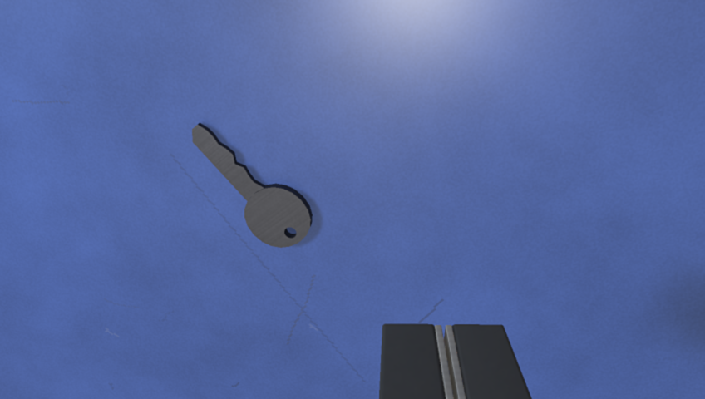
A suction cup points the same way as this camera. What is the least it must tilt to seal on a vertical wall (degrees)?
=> 62°
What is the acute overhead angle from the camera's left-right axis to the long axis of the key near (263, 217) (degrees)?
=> 59°
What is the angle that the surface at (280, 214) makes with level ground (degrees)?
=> 0°
